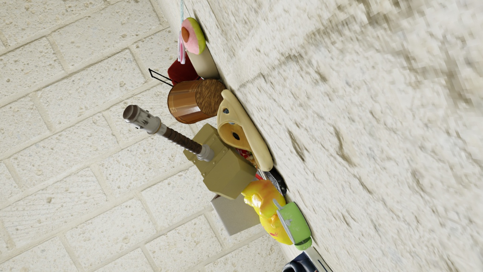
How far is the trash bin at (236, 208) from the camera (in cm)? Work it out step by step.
Opposite edges: (212, 206), (263, 178)
Actual size across the view ≈ 18.2 cm
Size in the image = √((263 - 212)² + (206 - 178)²) = 58 px
Focal length ≈ 350 px
Distance from the camera = focal length × actual size / size in the image = 350 × 18.2 / 58 = 109.8 cm
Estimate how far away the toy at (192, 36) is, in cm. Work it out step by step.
Opposite edges: (187, 17), (198, 54)
Actual size across the view ≈ 9.5 cm
Size in the image = √((198 - 187)² + (54 - 17)²) = 39 px
Distance from the camera = focal length × actual size / size in the image = 350 × 9.5 / 39 = 85.3 cm
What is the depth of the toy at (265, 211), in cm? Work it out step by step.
Opposite edges: (248, 184), (292, 244)
Actual size across the view ≈ 19.1 cm
Size in the image = √((292 - 248)² + (244 - 184)²) = 74 px
Distance from the camera = focal length × actual size / size in the image = 350 × 19.1 / 74 = 90.3 cm
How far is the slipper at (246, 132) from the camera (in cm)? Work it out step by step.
Opposite edges: (221, 91), (271, 169)
Actual size across the view ≈ 21.5 cm
Size in the image = √((271 - 221)² + (169 - 91)²) = 93 px
Distance from the camera = focal length × actual size / size in the image = 350 × 21.5 / 93 = 80.9 cm
